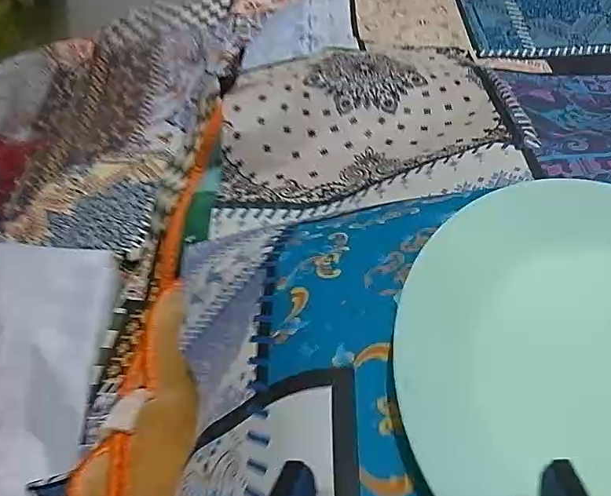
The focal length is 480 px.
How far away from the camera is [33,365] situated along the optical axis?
0.337m

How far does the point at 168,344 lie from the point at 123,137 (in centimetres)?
43.5

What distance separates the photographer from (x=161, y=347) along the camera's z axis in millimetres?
286

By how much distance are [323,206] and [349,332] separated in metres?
0.194

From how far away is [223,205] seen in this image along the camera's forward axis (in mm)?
359

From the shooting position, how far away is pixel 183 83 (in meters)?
0.663

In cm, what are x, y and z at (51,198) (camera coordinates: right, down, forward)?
(-28.1, -6.7, 47.8)

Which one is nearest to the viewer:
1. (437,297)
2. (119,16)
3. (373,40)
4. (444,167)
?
(437,297)

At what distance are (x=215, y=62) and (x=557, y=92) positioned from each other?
44.7 centimetres

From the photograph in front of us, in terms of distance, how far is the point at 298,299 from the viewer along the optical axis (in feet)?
0.604

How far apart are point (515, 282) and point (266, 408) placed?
3.96 inches

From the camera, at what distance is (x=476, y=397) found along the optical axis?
0.441 feet

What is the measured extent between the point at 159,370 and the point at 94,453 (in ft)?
0.214

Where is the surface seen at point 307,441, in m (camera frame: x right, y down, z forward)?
(-0.001, 0.057, 0.137)

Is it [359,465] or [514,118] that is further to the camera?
[514,118]

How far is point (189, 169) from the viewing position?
15.75 inches

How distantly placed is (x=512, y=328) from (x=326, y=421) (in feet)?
0.235

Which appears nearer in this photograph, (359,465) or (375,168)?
(359,465)

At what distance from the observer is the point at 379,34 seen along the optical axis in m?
0.528

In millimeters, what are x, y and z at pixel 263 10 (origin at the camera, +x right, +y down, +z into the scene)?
(-83, -364, 680)

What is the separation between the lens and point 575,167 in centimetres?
26.5

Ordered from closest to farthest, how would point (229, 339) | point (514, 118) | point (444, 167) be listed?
point (229, 339) → point (444, 167) → point (514, 118)

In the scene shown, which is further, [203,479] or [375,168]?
[375,168]
